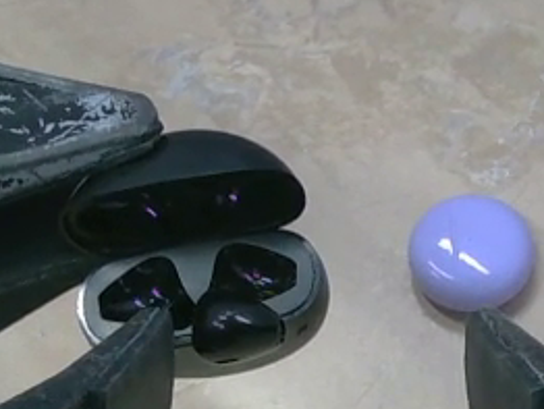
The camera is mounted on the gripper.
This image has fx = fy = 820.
Compute the depth of the lavender puck @ <476, 252> in camera coordinates.
a. 566 millimeters
b. 317 millimeters

b. 317 millimeters

Compute the depth of the black earbud @ <239, 329> in camera coordinates.
a. 92 millimeters
b. 152 millimeters
c. 56 millimeters
d. 252 millimeters

b. 152 millimeters

Compute the depth of the black charging case @ <192, 198> in camera coordinates.
a. 252 millimeters
b. 97 millimeters
c. 156 millimeters

c. 156 millimeters

real length of the black earbud @ <239, 329> in mm?

17 millimeters.

I'm about to grab the black earbud @ <239, 329>. How wide is it in mm?

12 millimeters.

Estimate how far the lavender puck @ <476, 252> lies from the black charging case @ <192, 198> in the physical scene.
a. 182 millimeters
b. 298 millimeters
c. 803 millimeters
d. 490 millimeters

a. 182 millimeters

